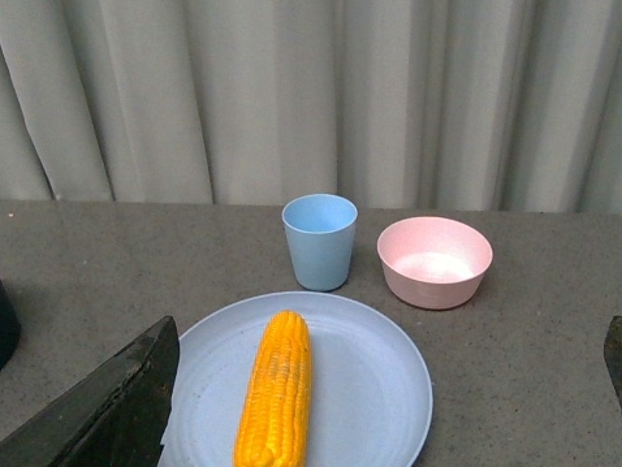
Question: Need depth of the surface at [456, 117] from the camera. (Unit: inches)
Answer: About 25.8 in

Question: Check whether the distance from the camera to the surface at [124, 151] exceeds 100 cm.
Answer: No

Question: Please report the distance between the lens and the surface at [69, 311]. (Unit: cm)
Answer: About 55.3 cm

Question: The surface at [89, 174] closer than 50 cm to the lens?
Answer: No

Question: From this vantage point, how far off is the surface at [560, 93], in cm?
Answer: About 61.0 cm

